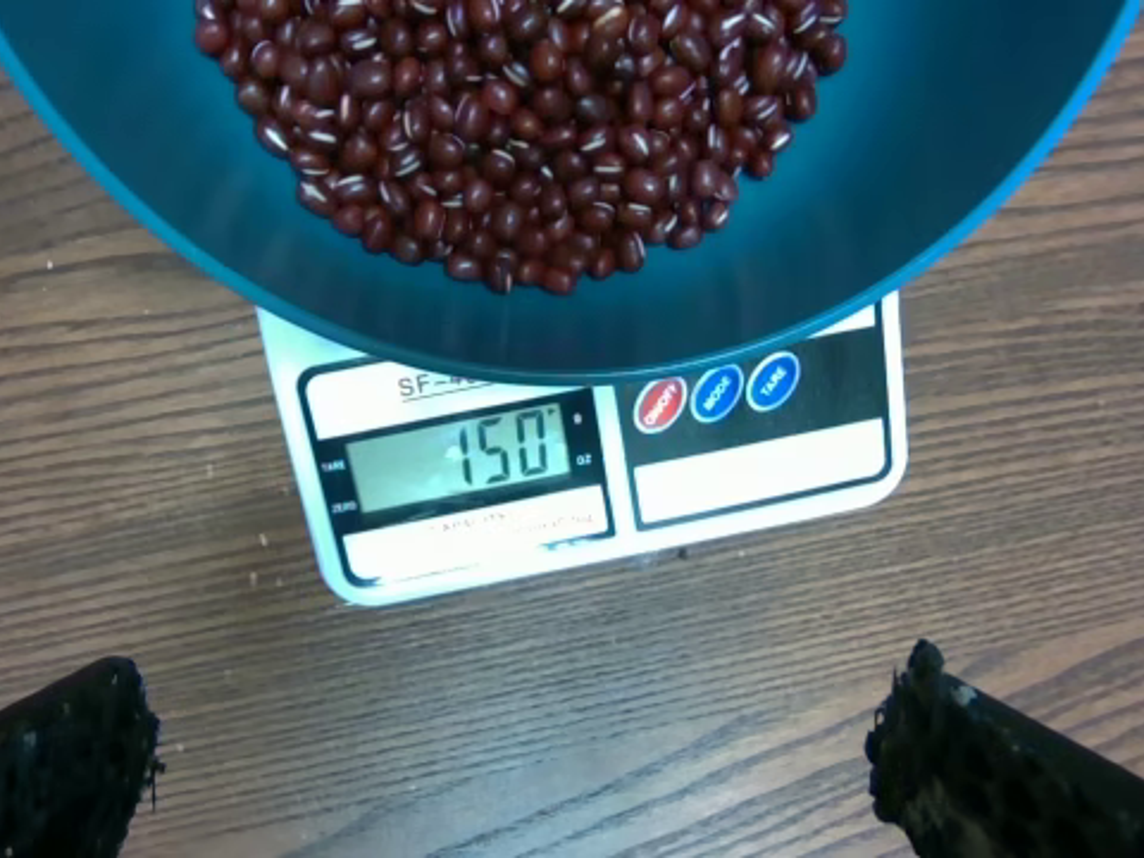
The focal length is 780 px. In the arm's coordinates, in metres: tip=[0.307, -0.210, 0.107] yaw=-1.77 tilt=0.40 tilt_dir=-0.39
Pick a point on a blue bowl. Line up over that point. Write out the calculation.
Blue bowl: pixel (954, 96)
Spot straight below the gripper: (496, 540)
Offset right in the picture ≈ 0.072 m
Offset up in the picture ≈ 0.087 m
Picture right, in the arm's axes = (cos(yaw), sin(yaw)) = (cos(-1.77), sin(-1.77)) = (-0.198, -0.980)
Picture up, in the arm's axes = (-sin(yaw), cos(yaw)) = (0.980, -0.198)
Move = offset right * picture right + offset up * picture up = 0.072 * (-0.198, -0.980) + 0.087 * (0.980, -0.198) = (0.071, -0.088) m
Target = tip + move = (0.307, -0.210) + (0.071, -0.088) = (0.378, -0.298) m
Length of the move = sqrt(0.071^2 + (-0.088)^2) = 0.113 m
Lined up already (within 0.02 m)? 0.113 >= 0.02, so no
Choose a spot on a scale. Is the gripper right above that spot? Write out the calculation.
Scale: pixel (477, 485)
Spot straight below the gripper: (496, 540)
Offset right in the picture ≈ -0.005 m
Offset up in the picture ≈ 0.014 m
Picture right, in the arm's axes = (cos(yaw), sin(yaw)) = (cos(-1.77), sin(-1.77)) = (-0.198, -0.980)
Picture up, in the arm's axes = (-sin(yaw), cos(yaw)) = (0.980, -0.198)
Move = offset right * picture right + offset up * picture up = -0.005 * (-0.198, -0.980) + 0.014 * (0.980, -0.198) = (0.015, 0.002) m
Target = tip + move = (0.307, -0.210) + (0.015, 0.002) = (0.322, -0.208) m
Length of the move = sqrt(0.015^2 + 0.002^2) = 0.015 m
Lined up (within 0.02 m)? 0.015 < 0.02, so yes
